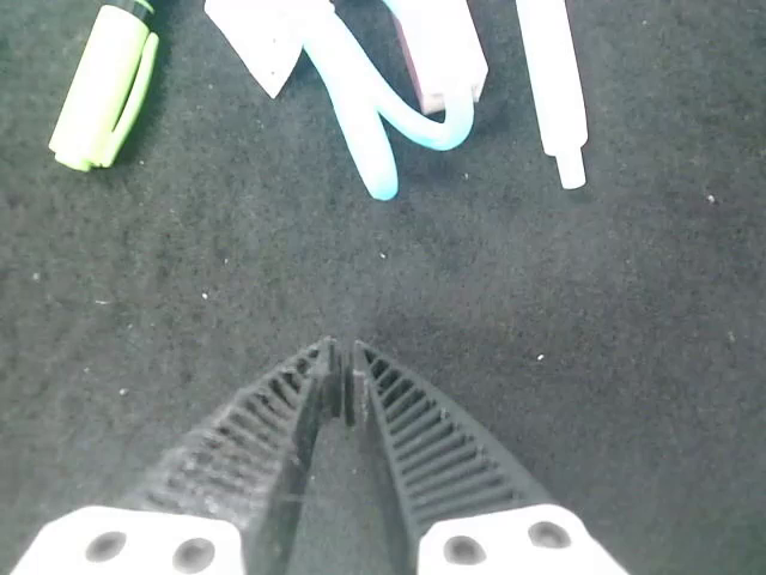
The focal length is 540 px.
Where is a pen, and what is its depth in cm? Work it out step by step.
Pixel: (553, 84)
Edges: (534, 96), (581, 88)
Size in the image = √((581 - 534)² + (96 - 88)²) = 48 px
Physical size ≈ 1.3 cm
Distance from the camera = focal length × physical size / size in the image = 540 × 1.3 / 48 = 14.6 cm
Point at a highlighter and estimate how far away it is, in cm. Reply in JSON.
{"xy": [105, 84], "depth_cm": 14.9}
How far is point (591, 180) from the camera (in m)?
0.156
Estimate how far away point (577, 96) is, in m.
0.151
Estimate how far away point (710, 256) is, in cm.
15.4
